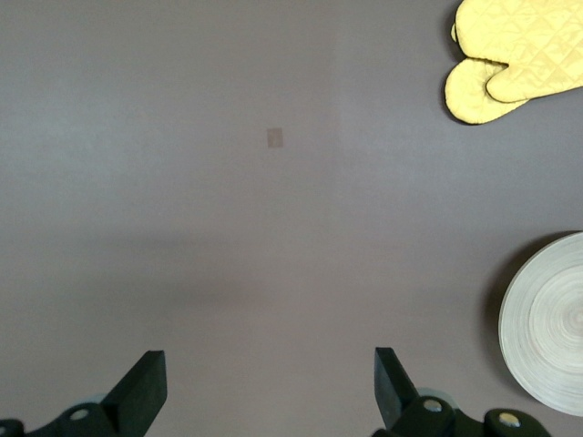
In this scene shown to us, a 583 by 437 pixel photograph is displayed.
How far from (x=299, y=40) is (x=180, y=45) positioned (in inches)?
7.20

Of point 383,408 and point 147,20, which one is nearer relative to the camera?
point 383,408

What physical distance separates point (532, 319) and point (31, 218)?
0.82 m

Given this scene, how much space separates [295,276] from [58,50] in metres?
0.51

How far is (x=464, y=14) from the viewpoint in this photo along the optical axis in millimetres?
517

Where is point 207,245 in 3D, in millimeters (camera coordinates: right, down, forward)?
(-141, 37, 571)

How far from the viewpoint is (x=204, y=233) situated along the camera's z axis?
0.57 meters

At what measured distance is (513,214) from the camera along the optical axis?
56.2cm

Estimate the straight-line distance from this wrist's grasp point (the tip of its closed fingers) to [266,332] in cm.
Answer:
43.7

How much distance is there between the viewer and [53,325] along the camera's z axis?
0.59 m

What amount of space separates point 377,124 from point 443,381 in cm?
44.0

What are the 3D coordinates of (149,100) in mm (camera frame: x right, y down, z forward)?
(-226, -191, 550)

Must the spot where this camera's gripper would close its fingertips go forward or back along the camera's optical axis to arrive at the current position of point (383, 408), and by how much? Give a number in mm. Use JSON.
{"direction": "back", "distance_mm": 30}

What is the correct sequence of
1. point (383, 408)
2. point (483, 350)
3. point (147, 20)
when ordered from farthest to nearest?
point (483, 350), point (147, 20), point (383, 408)

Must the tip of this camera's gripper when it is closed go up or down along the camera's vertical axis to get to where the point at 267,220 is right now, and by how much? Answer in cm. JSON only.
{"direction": "up", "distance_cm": 6.5}

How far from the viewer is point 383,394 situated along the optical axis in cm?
13.3

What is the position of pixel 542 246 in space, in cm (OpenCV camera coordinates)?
(40.2, 3.9, 56.6)

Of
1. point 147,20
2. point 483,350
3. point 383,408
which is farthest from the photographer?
point 483,350

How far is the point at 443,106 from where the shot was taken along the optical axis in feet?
1.79

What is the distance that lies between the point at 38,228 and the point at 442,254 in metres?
0.66

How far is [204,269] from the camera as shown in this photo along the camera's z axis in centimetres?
57.5

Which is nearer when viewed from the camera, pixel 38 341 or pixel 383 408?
pixel 383 408

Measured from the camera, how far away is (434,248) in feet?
1.86

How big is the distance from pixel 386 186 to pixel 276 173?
0.18 metres

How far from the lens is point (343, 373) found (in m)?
0.59

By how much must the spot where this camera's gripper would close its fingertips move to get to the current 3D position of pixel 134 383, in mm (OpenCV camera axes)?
(-45, -6, -42)
